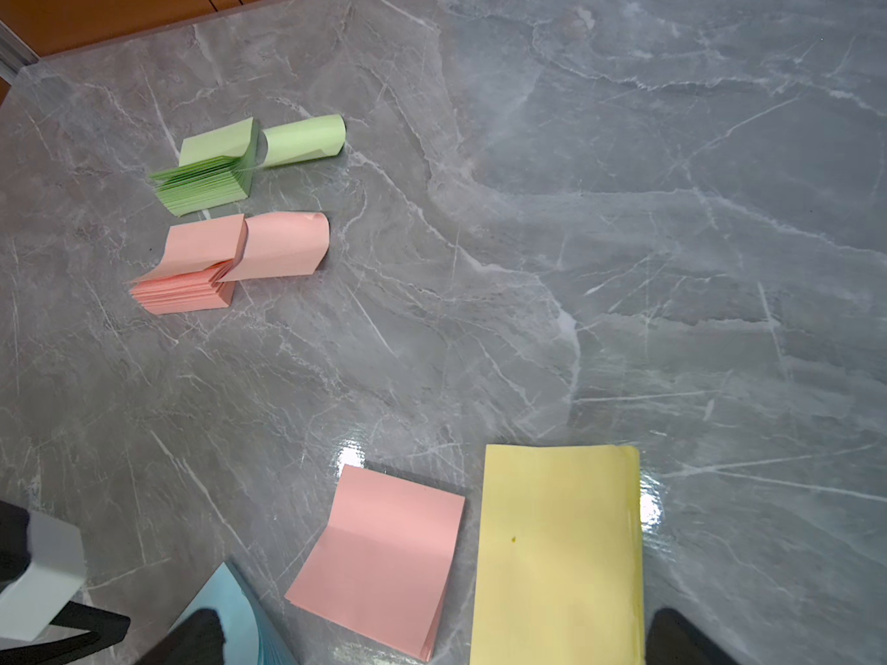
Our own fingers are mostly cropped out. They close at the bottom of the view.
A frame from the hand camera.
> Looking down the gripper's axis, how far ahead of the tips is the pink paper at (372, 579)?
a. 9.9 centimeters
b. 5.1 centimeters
a
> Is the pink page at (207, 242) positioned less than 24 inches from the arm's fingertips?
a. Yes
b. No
a
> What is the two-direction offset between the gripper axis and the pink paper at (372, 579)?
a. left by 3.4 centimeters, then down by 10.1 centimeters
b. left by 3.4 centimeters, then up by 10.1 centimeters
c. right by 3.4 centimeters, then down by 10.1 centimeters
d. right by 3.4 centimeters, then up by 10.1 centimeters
a
